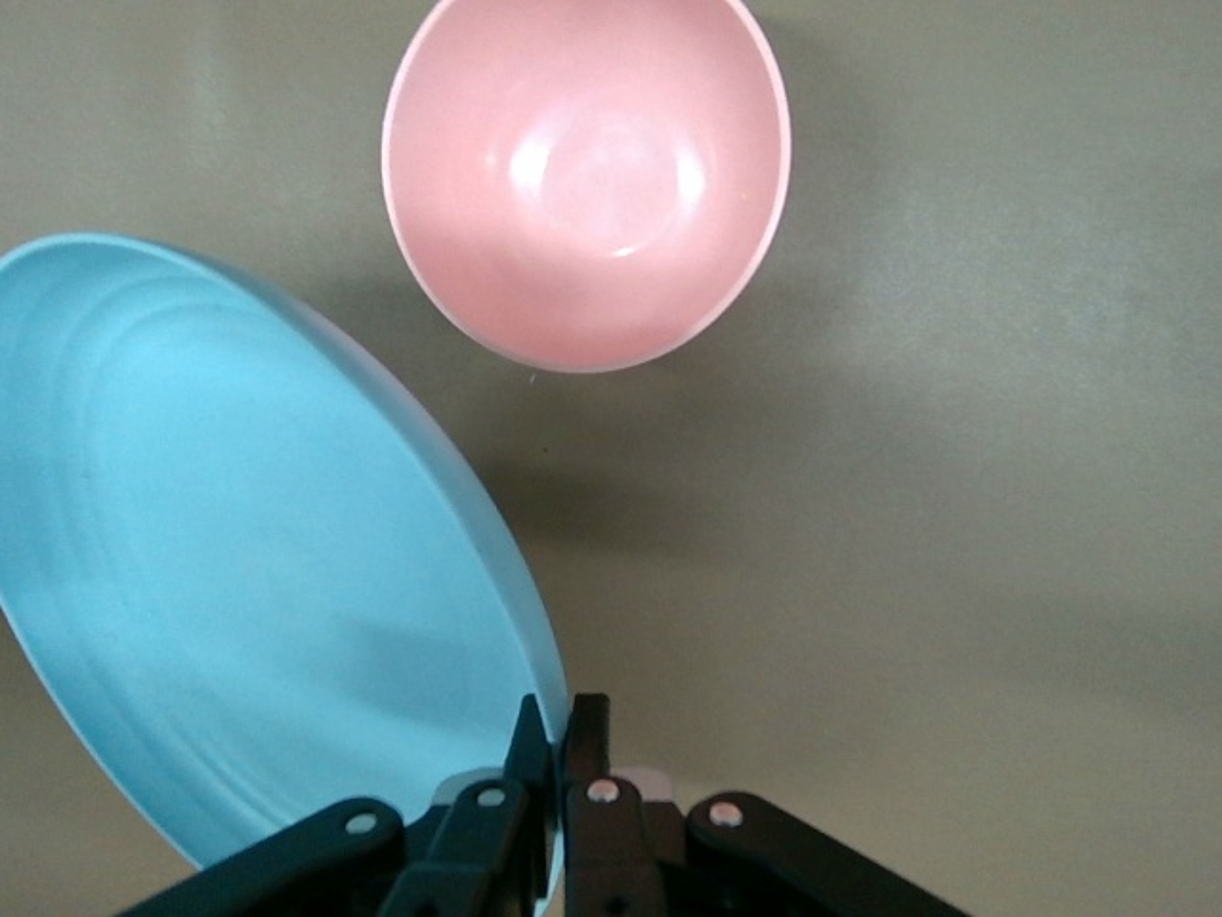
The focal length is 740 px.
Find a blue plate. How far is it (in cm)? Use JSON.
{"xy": [270, 597], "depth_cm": 18.9}
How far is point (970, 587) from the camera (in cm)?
29.4
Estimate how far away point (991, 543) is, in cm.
28.9
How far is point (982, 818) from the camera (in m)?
0.314
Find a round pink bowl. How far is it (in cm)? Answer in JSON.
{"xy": [587, 151], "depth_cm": 27.6}
